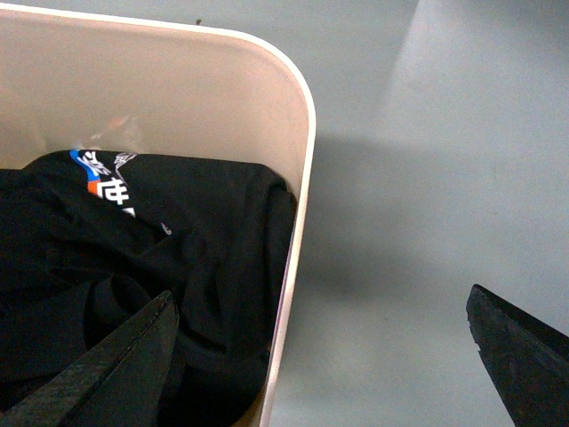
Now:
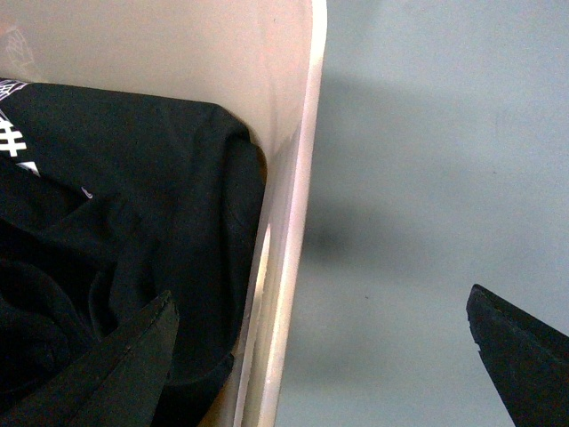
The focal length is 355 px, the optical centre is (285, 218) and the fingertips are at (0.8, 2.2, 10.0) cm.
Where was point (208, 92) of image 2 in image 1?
[256, 156]
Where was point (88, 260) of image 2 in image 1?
[167, 278]
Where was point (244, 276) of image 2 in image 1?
[279, 286]
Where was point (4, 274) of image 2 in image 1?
[115, 283]
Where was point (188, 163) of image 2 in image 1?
[242, 205]
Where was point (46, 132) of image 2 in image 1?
[144, 186]
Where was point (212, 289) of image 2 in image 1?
[256, 295]
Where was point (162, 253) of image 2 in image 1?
[221, 270]
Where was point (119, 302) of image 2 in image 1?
[190, 309]
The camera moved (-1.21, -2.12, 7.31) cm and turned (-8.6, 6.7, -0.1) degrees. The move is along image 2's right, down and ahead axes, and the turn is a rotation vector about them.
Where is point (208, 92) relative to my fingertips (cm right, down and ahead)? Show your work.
Same point in image 1: (256, 156)
Lens distortion: small
With the camera's turn undone = (256, 156) rotated by (8.6, -6.7, 0.1) degrees = (212, 97)
Parallax in y = 97 − 92 = 5 px, too small to triangulate
Depth ≈ 20.5 cm
Right of the camera = (x − centre x) × depth ÷ focal length = (208 − 285) × 20.5 ÷ 355 = -4.4 cm
Down from the camera = (y − centre y) × depth ÷ focal length = (92 − 218) × 20.5 ÷ 355 = -7.3 cm
Offset = (right, down, depth) − fingertips = (-4.4, -7.3, 20.5) − (0.8, 2.2, 10.0) = (-5.2, -9.5, 10.5) cm
Is that point where the fingertips would close? no
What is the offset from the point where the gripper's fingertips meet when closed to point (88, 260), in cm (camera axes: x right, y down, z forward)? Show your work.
Same point in image 1: (167, 278)
Lens distortion: small
With the camera's turn undone = (167, 278) rotated by (8.6, -6.7, 0.1) degrees = (121, 225)
Parallax in y = 225 − 260 = -35 px
Pixels from centre = 225 − 218 = 7 px
Depth = (focal length × move down − pixels from centre × move ahead) ÷ parallax = (355 × (-2.12) − 7 × 7.31) ÷ (-35) = (-752.6 − 51.17) ÷ (-35) = -803.77 ÷ (-35) = 23.0 cm
Right of the camera ≈ -12.9 cm
Down from the camera ≈ 2.8 cm
Offset = (right, down, depth) − fingertips = (-12.9, 2.8, 23.0) − (0.8, 2.2, 10.0) = (-13.7, 0.6, 13.0) cm
Is that point where the fingertips would close? no
